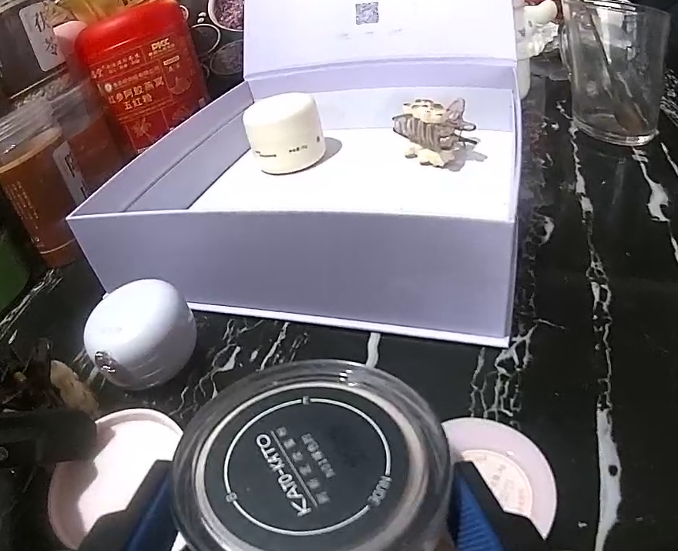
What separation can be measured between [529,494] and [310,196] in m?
0.227

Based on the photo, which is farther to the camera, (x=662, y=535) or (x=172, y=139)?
(x=172, y=139)

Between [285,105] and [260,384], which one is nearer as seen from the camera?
[260,384]

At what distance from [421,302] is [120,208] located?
190 millimetres

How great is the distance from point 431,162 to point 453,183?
30 millimetres

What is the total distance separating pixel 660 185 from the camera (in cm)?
26.6

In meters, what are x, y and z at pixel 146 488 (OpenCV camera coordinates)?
(-0.043, 0.047, 0.092)

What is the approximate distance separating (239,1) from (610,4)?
0.333 meters

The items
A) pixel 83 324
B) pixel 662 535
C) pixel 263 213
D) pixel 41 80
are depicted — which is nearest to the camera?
pixel 662 535

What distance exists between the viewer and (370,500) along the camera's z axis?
0.090 m

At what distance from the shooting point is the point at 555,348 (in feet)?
0.585

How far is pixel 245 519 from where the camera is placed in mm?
88

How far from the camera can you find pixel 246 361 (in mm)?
202

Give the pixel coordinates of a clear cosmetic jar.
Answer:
(313, 488)

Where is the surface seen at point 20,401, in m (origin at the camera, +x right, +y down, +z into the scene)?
(-0.123, 0.045, 0.148)

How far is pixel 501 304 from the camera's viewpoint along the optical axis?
0.172m

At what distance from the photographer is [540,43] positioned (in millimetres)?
337

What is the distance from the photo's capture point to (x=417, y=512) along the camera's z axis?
87 mm
